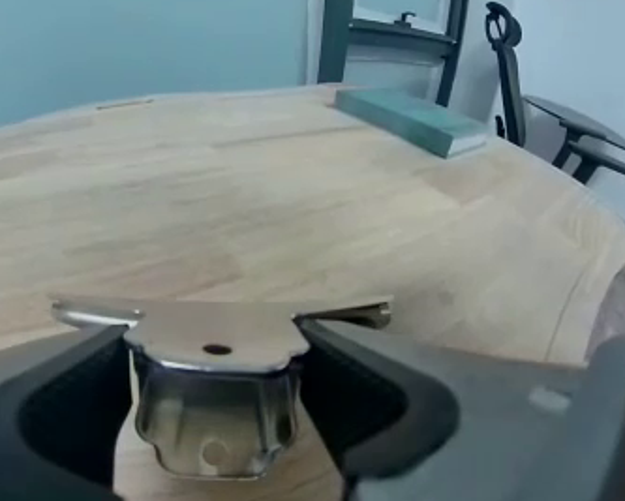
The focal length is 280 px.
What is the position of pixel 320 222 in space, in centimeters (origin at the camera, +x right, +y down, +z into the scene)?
(0.7, -2.4, 24.7)

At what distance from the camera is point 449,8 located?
3.885 ft

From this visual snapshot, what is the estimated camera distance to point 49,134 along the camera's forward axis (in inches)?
11.34

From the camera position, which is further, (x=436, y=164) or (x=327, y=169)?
(x=436, y=164)

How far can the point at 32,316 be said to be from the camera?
11.8 centimetres

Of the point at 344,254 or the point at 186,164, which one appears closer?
the point at 344,254

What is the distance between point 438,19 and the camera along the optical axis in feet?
3.989

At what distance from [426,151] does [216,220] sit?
0.346 meters

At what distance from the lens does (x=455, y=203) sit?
1.029 ft

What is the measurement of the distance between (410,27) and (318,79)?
1.909 ft

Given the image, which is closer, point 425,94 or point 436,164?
point 436,164

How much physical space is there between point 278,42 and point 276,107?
1.965ft

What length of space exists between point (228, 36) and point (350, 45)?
54.0 centimetres

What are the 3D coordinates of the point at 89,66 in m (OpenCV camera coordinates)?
(-0.641, -0.543, 0.539)

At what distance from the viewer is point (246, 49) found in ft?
2.642

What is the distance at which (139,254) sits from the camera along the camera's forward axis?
17.7 cm

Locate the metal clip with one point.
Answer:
[213, 393]

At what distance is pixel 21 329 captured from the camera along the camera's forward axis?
4.33 inches
